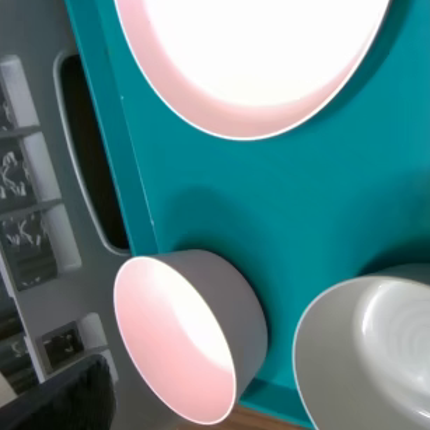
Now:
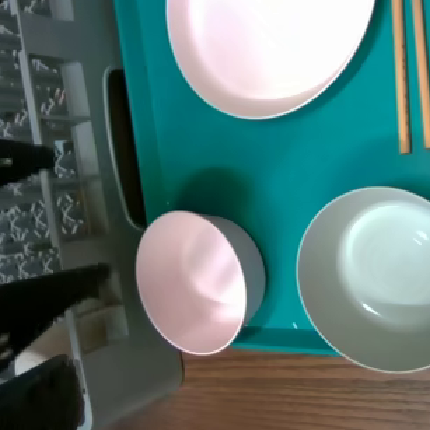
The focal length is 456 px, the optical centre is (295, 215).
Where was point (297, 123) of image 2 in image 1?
[296, 141]
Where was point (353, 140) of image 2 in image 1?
[375, 173]
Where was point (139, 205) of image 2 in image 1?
[118, 227]
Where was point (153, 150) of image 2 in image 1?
[128, 159]
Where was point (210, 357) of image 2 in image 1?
hidden
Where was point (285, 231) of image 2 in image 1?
[288, 279]
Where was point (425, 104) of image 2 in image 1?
out of view
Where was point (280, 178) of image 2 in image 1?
[279, 212]
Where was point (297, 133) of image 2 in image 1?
[297, 155]
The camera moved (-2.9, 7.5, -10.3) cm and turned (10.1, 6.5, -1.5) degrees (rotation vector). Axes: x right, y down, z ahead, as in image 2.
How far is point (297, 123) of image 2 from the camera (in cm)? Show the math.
Same point in image 1: (296, 141)
Lens distortion: small
With the camera's turn undone = (296, 141) rotated by (-10.1, -6.5, 1.5) degrees = (245, 221)
Disparity in y = 221 − 123 = 98 px
Pixels from centre = 221 − 215 = 6 px
Depth = (focal length × move down − pixels from centre × move ahead) / disparity = (456 × 7.5 − 6 × (-10.3)) / 98 = (3420 − (-61.8)) / 98 = 3481.8 / 98 = 35.5 cm
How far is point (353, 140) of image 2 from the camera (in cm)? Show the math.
Same point in image 1: (375, 173)
Lens distortion: small
With the camera's turn undone = (375, 173) rotated by (-10.1, -6.5, 1.5) degrees = (322, 255)
Disparity in y = 255 − 140 = 115 px
Pixels from centre = 255 − 215 = 40 px
Depth = (focal length × move down − pixels from centre × move ahead) / disparity = (456 × 7.5 − 40 × (-10.3)) / 115 = (3420 − (-412)) / 115 = 3832 / 115 = 33.3 cm
